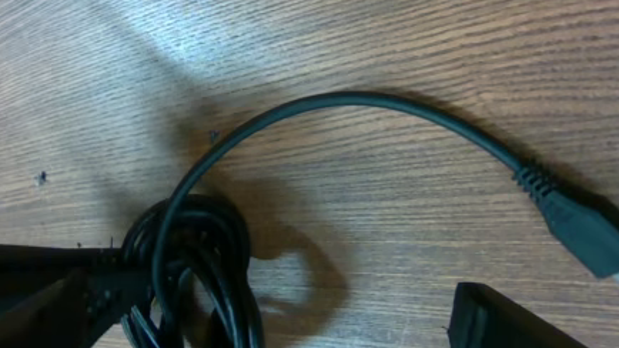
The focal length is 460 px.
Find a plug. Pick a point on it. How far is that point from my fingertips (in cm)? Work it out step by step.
Where the fingertips would meet: pixel (273, 304), depth ≈ 9.5 cm
Plug: pixel (591, 227), depth ≈ 14.7 cm
Forward = object depth − fingertip depth = 14.7 − 9.5 = 5.2 cm
Right of the fingertips ≈ 10.1 cm
Down from the fingertips ≈ -0.5 cm
Straight-line distance = √(forward² + right² + down²) = √(5.2² + 10.1² + (-0.5)²) = 11.4 cm
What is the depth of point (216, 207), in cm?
21.7
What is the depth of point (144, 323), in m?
0.23
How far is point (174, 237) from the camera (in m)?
0.22
